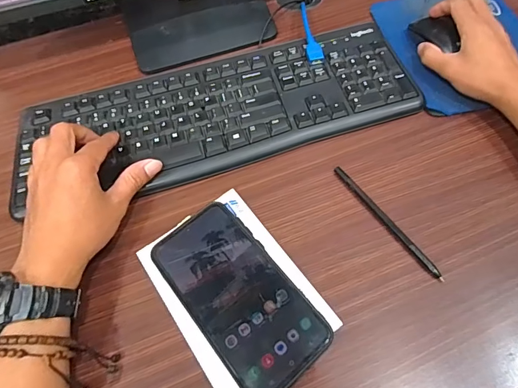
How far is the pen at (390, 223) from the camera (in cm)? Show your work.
Edges: (334, 168), (442, 280)
Actual size across the line of sight ≈ 14.5 cm
Size in the image = √((442 - 334)² + (280 - 168)²) = 156 px
Focal length ≈ 400 px
Depth = focal length · actual size / size in the image = 400 · 14.5 / 156 = 37.2 cm
